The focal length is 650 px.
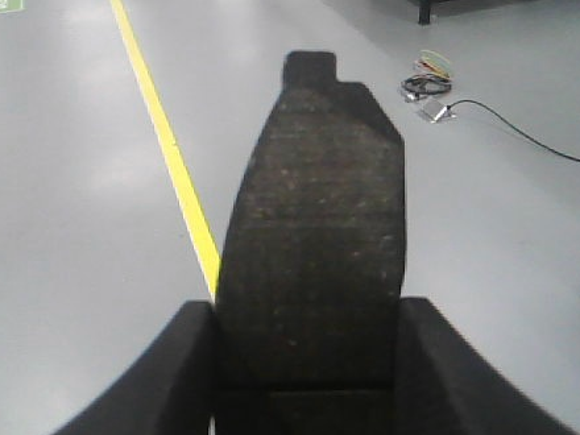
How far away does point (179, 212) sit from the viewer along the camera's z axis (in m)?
1.88

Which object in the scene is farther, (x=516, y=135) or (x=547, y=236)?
(x=516, y=135)

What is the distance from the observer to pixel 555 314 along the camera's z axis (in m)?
1.50

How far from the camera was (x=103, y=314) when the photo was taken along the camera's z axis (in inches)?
62.01

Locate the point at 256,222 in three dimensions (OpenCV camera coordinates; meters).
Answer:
(-0.006, 0.001, 0.115)

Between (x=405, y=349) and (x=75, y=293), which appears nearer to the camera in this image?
(x=405, y=349)

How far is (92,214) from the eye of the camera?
6.257 ft

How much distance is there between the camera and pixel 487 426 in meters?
0.08

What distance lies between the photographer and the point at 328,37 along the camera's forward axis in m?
2.95

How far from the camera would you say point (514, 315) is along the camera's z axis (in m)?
1.50

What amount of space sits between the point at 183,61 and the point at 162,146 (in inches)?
29.18

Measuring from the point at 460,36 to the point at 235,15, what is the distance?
1.13m

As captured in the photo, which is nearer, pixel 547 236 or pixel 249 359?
pixel 249 359

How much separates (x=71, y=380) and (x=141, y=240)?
46.7cm

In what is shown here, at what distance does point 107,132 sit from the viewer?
7.572 feet

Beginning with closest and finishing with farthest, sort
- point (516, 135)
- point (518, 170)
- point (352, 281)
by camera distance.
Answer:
1. point (352, 281)
2. point (518, 170)
3. point (516, 135)

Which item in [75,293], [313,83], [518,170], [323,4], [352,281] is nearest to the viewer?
[352,281]

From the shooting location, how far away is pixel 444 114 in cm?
229.4

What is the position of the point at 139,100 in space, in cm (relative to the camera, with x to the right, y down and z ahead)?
(-58.2, -45.1, 250.6)

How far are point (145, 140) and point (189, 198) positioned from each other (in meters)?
0.41

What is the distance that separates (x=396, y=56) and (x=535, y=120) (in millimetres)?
742

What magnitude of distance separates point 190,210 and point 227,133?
0.47 m

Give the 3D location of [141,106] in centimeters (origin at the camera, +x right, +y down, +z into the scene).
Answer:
(-56.1, -42.2, 246.1)
